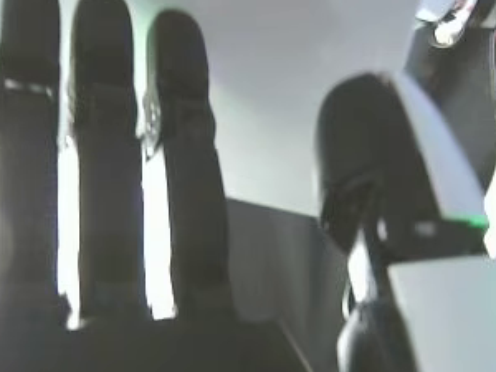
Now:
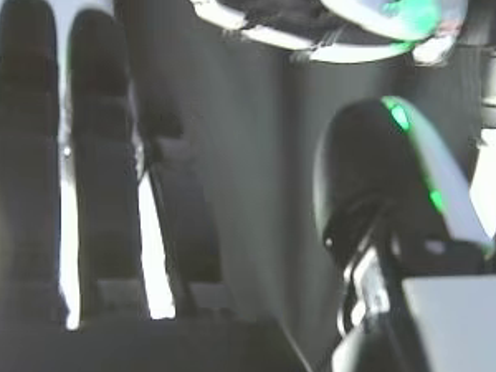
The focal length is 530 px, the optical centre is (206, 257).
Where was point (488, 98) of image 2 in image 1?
out of view
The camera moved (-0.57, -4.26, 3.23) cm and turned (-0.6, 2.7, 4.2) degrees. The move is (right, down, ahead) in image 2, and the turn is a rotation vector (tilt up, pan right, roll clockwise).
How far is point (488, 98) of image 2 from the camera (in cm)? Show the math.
Match in image 1: out of view, so can't triangulate
Depth by eye ≈ 45.8 cm
